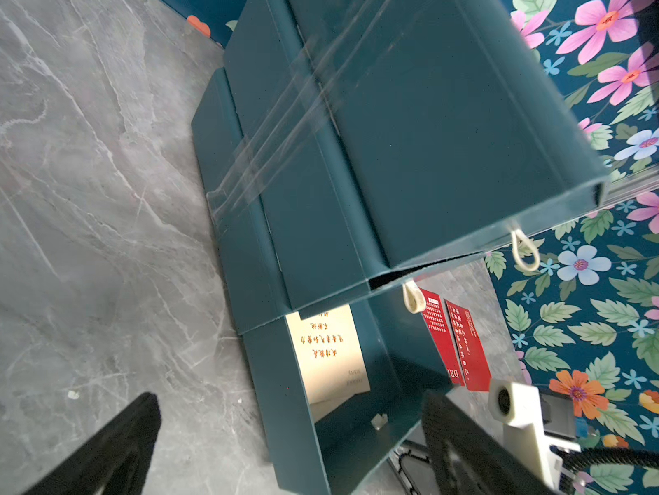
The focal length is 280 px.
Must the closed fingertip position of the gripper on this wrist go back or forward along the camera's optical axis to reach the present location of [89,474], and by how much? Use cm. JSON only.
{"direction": "back", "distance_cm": 3.8}

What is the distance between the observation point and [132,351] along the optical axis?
0.559 feet

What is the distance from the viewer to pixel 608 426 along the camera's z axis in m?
0.629

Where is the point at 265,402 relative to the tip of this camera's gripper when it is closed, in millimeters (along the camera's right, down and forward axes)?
(-39, 61, 113)

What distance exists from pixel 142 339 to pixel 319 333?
0.164m

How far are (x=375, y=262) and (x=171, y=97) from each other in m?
0.278

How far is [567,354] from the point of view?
2.297ft

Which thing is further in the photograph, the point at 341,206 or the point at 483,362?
the point at 483,362

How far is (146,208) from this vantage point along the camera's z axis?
211 millimetres

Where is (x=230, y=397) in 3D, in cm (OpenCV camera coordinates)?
(-7.8, 10.9, 20.5)

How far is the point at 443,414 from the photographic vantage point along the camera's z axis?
86 mm

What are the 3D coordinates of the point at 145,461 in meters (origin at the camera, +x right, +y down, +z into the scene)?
(-0.057, 0.062, 0.078)

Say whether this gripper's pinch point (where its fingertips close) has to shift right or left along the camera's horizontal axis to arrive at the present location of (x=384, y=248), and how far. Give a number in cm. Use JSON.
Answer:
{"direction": "right", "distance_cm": 3.8}

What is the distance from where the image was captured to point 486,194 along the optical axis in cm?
11.4

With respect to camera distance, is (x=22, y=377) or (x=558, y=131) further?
(x=22, y=377)

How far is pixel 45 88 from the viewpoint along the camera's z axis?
0.190 meters

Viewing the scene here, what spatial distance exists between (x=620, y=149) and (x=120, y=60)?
0.865 m

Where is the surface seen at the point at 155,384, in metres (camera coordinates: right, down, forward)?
(-0.118, 0.087, 0.173)

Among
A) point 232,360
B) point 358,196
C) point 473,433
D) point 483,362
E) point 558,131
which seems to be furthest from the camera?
point 483,362

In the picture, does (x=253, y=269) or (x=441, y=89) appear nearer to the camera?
(x=441, y=89)

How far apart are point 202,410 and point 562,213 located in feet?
0.758

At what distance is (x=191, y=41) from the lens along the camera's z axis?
329mm

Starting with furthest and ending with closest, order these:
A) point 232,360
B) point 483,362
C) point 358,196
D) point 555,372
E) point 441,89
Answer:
point 555,372, point 483,362, point 232,360, point 358,196, point 441,89

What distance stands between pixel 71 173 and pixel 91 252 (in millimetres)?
60

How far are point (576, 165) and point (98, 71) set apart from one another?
338 millimetres

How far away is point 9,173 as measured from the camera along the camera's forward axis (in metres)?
0.156

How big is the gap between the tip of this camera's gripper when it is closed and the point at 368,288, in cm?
7.4
